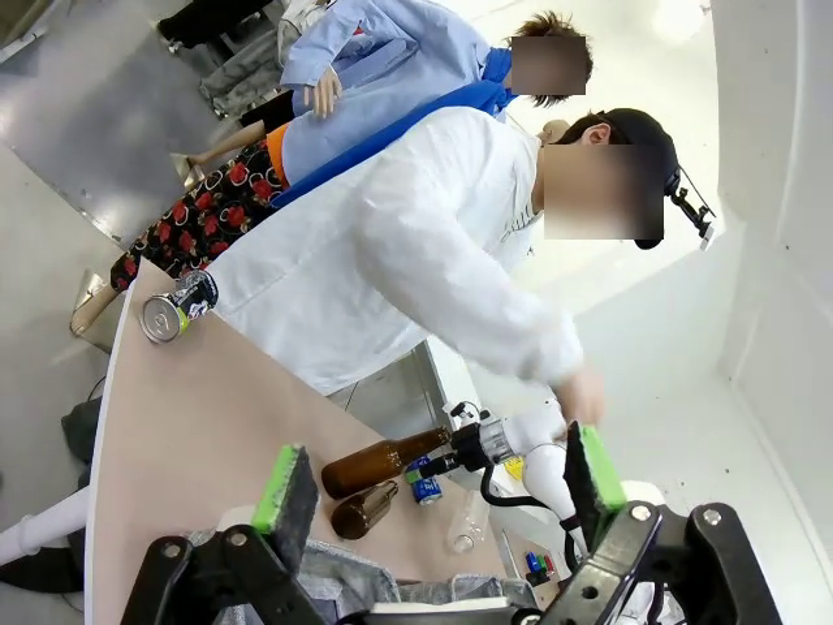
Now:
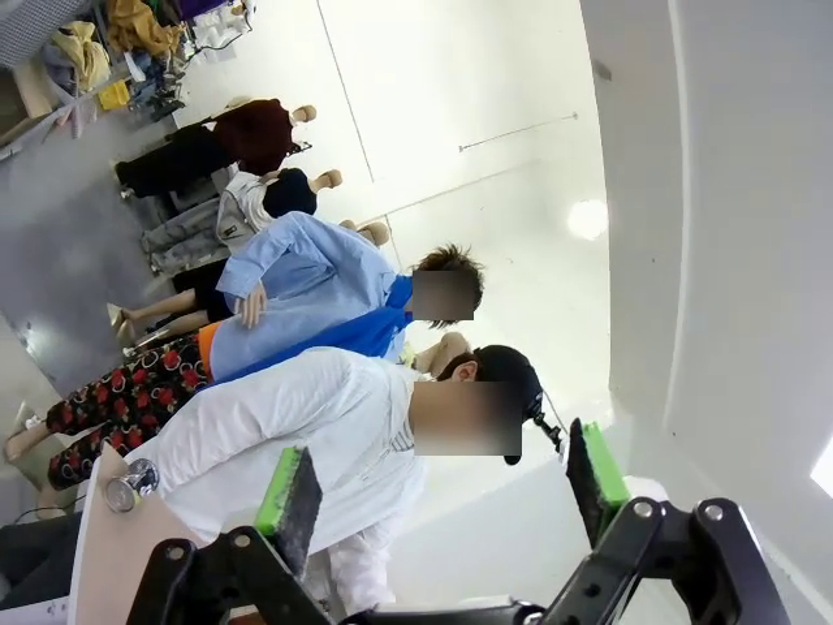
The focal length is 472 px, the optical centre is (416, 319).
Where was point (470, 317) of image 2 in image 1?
[582, 90]
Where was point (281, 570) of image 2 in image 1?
on the gripper
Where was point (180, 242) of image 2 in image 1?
[242, 81]
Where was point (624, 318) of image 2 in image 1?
[735, 115]
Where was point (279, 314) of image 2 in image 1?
[357, 99]
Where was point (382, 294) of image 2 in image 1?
[476, 67]
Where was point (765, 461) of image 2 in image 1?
out of view
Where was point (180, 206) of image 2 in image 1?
[236, 48]
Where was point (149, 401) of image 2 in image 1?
[218, 226]
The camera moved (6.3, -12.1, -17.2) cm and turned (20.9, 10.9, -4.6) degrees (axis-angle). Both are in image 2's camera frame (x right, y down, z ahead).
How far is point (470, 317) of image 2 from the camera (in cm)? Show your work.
Match in image 1: (582, 90)
Lens distortion: too large to triangulate
Estimated depth ≈ 136.7 cm
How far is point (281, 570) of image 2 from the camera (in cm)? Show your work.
Match in image 1: it moves with the camera, so can't triangulate
Estimated depth ≈ 8.8 cm
